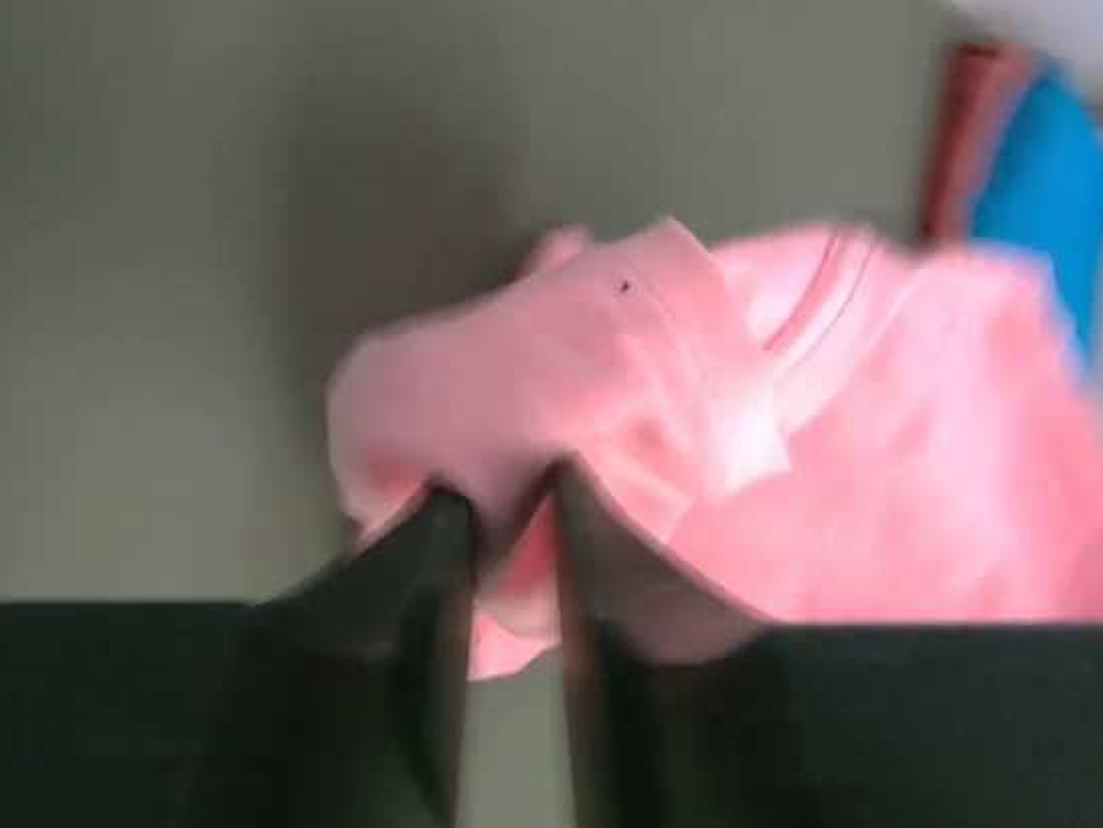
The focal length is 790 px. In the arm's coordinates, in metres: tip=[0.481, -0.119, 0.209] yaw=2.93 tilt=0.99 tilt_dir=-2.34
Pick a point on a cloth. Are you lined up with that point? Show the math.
Cloth: pixel (846, 426)
Going straight down, the gripper lands at: (206, 387)
Error right in the image: about 0.137 m
Error up in the image: about -0.006 m
Image right, in the arm's axes = (cos(yaw), sin(yaw)) = (cos(2.93), sin(2.93)) = (-0.978, 0.210)
Image up, in the arm's axes = (-sin(yaw), cos(yaw)) = (-0.210, -0.978)
Move = error right * image right + error up * image up = 0.137 * (-0.978, 0.210) + (-0.006) * (-0.210, -0.978) = (-0.133, 0.035) m
New position = tip + move = (0.481, -0.119) + (-0.133, 0.035) = (0.348, -0.084) m
Length of the move = sqrt((-0.133)^2 + 0.035^2) = 0.138 m
Lined up (within 0.02 m)? 0.138 >= 0.02, so no
